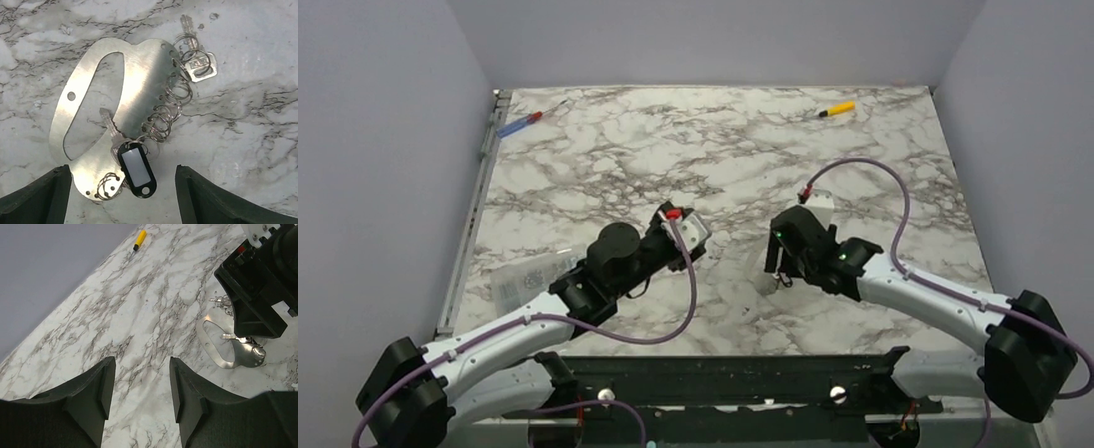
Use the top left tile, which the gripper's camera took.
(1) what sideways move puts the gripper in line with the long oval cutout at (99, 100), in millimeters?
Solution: 21 to the left
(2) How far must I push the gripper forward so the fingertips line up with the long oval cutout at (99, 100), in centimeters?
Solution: 8.3
